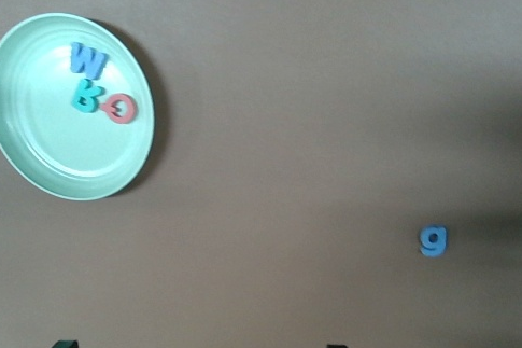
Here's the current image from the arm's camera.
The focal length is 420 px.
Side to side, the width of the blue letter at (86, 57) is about 1.5 inches.
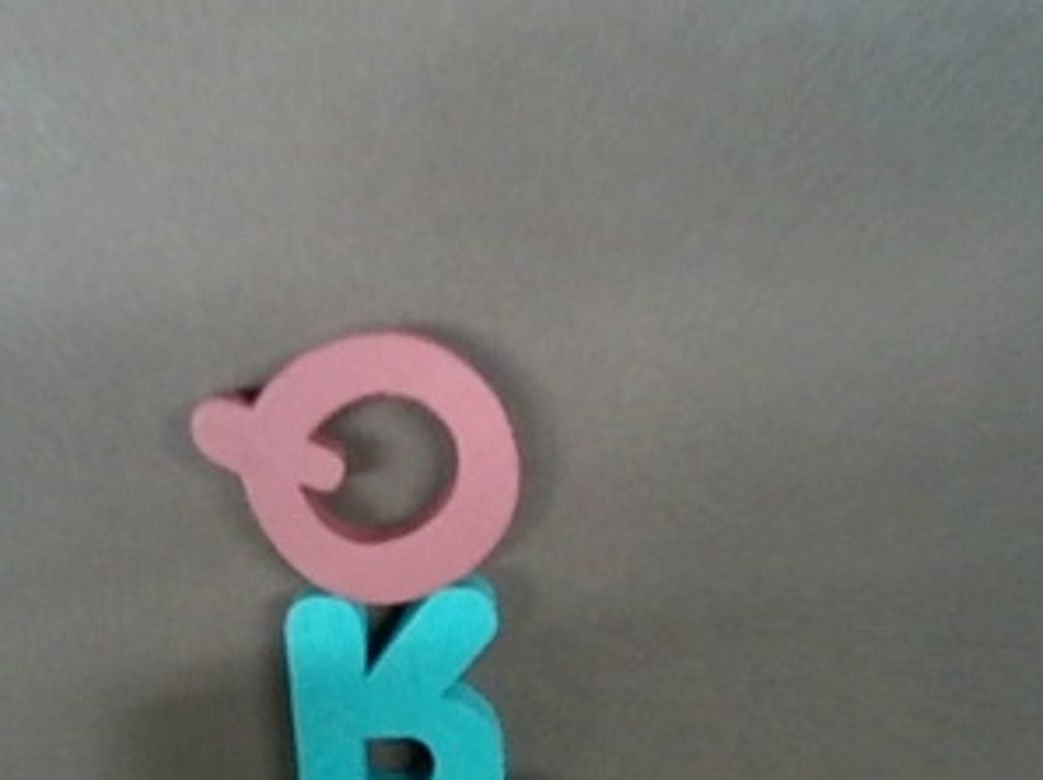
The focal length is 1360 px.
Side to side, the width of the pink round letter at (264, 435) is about 1.2 inches.
